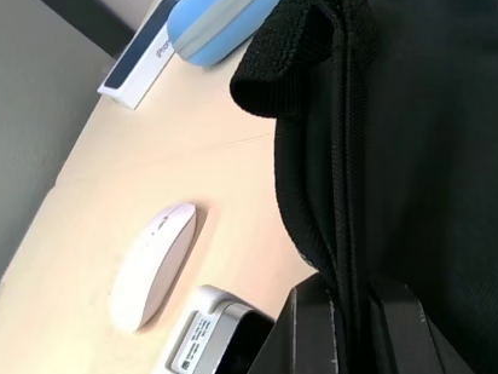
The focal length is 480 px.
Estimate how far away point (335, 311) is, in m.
0.074
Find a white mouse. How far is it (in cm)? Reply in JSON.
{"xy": [155, 258], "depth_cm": 36.1}
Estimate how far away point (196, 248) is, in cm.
34.8
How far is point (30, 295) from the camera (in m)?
0.511
